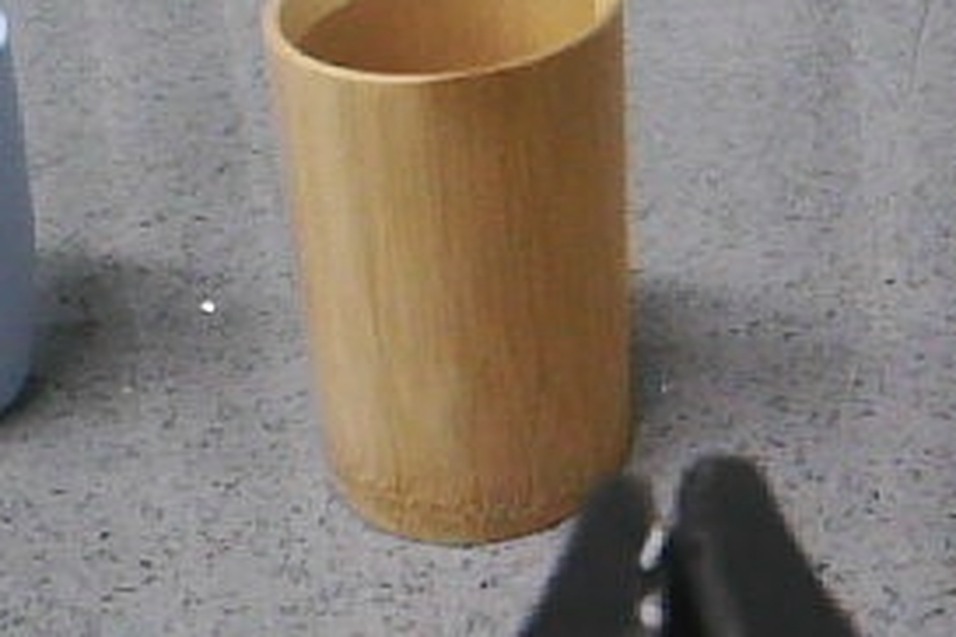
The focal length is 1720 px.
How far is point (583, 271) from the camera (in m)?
0.40
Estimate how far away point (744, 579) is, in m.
0.10
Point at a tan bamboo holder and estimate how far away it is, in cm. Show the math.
Location: (435, 106)
Edges: (301, 241), (626, 233)
Span in the image = sqrt((626 - 301)^2 + (241 - 233)^2) = 325 px
Actual span ≈ 7.4 cm
Depth = focal length * actual span / span in the image = 1720 * 7.4 / 325 = 39.2 cm
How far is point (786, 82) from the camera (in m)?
0.63
